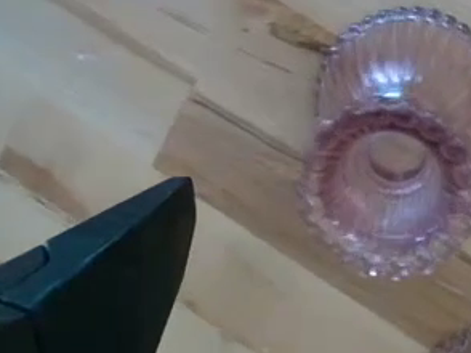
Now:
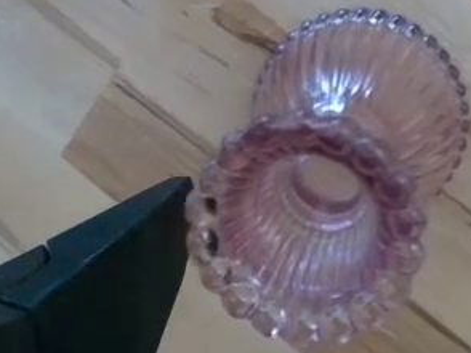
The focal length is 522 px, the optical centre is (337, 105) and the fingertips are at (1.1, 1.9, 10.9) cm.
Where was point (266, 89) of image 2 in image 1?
[328, 86]
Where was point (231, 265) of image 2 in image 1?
[333, 224]
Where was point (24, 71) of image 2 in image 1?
[115, 97]
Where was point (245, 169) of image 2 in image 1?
[335, 148]
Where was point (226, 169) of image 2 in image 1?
[323, 149]
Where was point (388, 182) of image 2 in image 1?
[449, 144]
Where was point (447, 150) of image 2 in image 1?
out of view
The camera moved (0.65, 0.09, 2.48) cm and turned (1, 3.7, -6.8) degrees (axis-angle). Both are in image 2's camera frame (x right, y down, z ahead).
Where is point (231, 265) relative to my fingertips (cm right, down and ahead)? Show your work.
Same point in image 1: (333, 224)
Lens distortion: small
Without the rotation = (333, 224) rotated by (-1, -3.7, 6.8) degrees = (284, 231)
Parallax in x = 284 − 231 = 53 px
Pixels from centre = 284 − 337 = -53 px
Depth = (focal length × move right − pixels from centre × move ahead) / parallax = (522 × 0.65 − (-53) × 2.48) / 53 = (339.3 − (-131.44)) / 53 = 470.74 / 53 = 8.9 cm
Right of the camera = (x − centre x) × depth / focal length = (231 − 337) × 8.9 / 522 = -1.8 cm
Down from the camera = (y − centre y) × depth / focal length = (265 − 105) × 8.9 / 522 = 2.7 cm
From the fingertips = (right, down, depth) − fingertips = (-1.8, 2.7, 8.9) − (1.1, 1.9, 10.9) = (-2.9, 0.8, -2.0) cm
Between the fingers? maybe
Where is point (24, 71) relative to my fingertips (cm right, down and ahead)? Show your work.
Same point in image 1: (115, 97)
Lens distortion: small
Without the rotation = (115, 97) rotated by (-1, -3.7, 6.8) degrees = (76, 77)
Parallax in x = 76 − 24 = 52 px
Pixels from centre = 76 − 337 = -261 px
Depth = (focal length × move right − pixels from centre × move ahead) / parallax = (522 × 0.65 − (-261) × 2.48) / 52 = (339.3 − (-647.28)) / 52 = 986.58 / 52 = 19.0 cm
Right of the camera = (x − centre x) × depth / focal length = (24 − 337) × 19.0 / 522 = -11.4 cm
Down from the camera = (y − centre y) × depth / focal length = (71 − 105) × 19.0 / 522 = -1.2 cm
From the fingertips = (right, down, depth) − fingertips = (-11.4, -1.2, 19.0) − (1.1, 1.9, 10.9) = (-12.5, -3.1, 8.1) cm
Between the fingers? no
